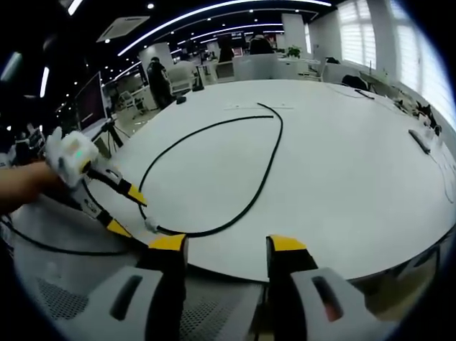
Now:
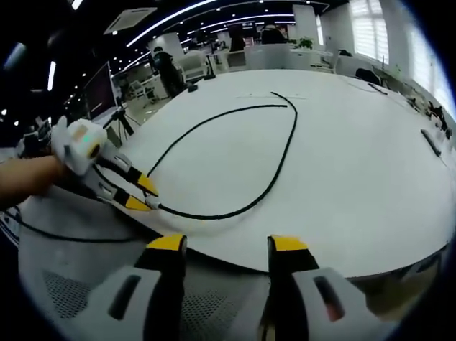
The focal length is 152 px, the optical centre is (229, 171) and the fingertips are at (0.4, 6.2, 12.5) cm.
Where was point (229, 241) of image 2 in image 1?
[218, 251]
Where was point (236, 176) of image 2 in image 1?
[224, 186]
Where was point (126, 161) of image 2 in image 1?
[117, 173]
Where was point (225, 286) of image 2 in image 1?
[214, 296]
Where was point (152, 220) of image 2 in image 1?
[142, 232]
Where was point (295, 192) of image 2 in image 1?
[282, 199]
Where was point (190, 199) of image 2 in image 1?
[178, 210]
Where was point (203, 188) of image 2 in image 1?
[191, 200]
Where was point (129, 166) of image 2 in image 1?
[120, 178]
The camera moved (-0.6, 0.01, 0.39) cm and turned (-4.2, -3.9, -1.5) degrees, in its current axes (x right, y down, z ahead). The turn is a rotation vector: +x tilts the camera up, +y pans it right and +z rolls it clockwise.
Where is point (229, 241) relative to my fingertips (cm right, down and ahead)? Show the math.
In image 1: (218, 251)
Lens distortion: small
With the camera's turn undone = (218, 251) rotated by (4.2, 3.9, 1.5) degrees = (227, 237)
Shift in y = 237 - 241 = -4 px, too small to triangulate
Depth ~ 21.4 cm
Right of the camera ~ 0.0 cm
Down from the camera ~ 10.7 cm
Offset = (right, down, depth) - fingertips = (0.0, 10.7, 21.4) - (0.4, 6.2, 12.5) = (-0.4, 4.5, 8.9) cm
Would closing now pinch that exact spot? no
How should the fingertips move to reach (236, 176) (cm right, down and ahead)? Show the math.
In image 1: (224, 186)
Lens distortion: small
With the camera's turn undone = (224, 186) rotated by (4.2, 3.9, 1.5) degrees = (234, 175)
Shift in x = 234 - 236 = -2 px, too small to triangulate
Depth ~ 30.0 cm
Right of the camera = (x - centre x) * depth / focal length = (236 - 229) * 30.0 / 152 = 1.4 cm
Down from the camera = (y - centre y) * depth / focal length = (176 - 171) * 30.0 / 152 = 1.0 cm
Offset = (right, down, depth) - fingertips = (1.4, 1.0, 30.0) - (0.4, 6.2, 12.5) = (1.0, -5.2, 17.5) cm
Would closing now pinch that exact spot? no
